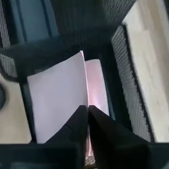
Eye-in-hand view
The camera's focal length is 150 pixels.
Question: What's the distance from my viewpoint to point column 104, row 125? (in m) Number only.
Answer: 0.074

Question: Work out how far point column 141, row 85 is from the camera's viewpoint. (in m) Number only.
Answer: 0.169

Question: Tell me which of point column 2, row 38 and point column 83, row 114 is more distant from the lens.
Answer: point column 2, row 38

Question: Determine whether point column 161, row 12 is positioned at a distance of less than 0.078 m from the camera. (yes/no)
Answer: No.

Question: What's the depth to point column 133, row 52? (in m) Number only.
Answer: 0.170

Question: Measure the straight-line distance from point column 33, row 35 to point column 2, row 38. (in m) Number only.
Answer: 0.033

